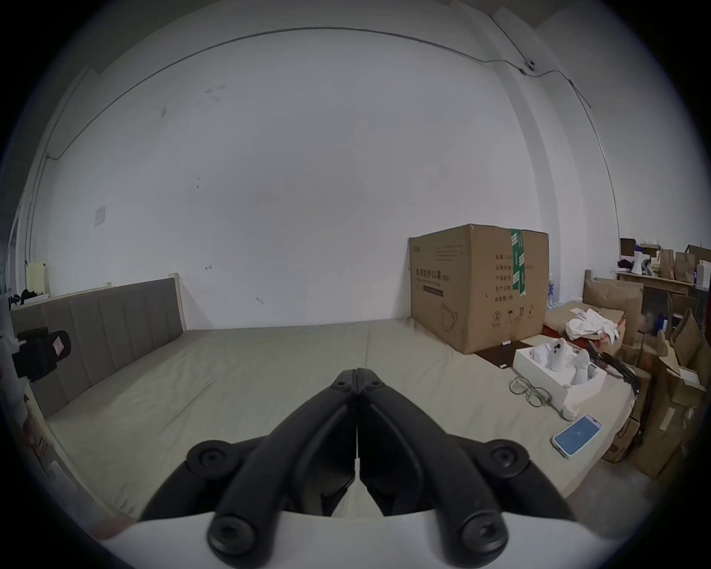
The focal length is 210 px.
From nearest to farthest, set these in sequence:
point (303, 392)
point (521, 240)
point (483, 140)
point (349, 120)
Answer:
point (303, 392) < point (521, 240) < point (349, 120) < point (483, 140)

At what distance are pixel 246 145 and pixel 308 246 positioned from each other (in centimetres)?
80.8

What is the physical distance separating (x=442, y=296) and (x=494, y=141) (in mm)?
1534

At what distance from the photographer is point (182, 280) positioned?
107.7cm

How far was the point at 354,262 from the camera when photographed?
122.4cm

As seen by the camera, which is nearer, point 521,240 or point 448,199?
point 521,240

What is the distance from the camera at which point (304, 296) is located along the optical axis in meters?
1.206

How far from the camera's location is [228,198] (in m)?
1.070

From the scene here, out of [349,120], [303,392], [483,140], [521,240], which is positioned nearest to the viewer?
[303,392]

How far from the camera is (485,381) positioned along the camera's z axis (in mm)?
519

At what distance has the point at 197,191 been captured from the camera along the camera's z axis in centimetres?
102.8

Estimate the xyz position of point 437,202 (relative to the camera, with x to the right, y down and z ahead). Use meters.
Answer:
(0.536, -0.538, 1.247)

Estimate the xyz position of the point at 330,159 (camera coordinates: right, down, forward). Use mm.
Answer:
(-153, -759, 1129)

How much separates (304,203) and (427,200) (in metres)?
0.769

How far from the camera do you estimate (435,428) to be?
58mm

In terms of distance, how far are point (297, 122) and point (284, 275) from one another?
0.999m

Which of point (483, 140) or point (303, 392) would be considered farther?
point (483, 140)

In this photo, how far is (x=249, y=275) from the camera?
114.5 centimetres

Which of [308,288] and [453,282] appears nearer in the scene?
[453,282]

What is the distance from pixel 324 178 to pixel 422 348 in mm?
1054

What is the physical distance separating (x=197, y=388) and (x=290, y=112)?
5.177ft

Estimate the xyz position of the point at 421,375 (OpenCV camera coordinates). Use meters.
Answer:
(0.210, 0.288, 0.610)

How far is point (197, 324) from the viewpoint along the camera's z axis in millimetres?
1123
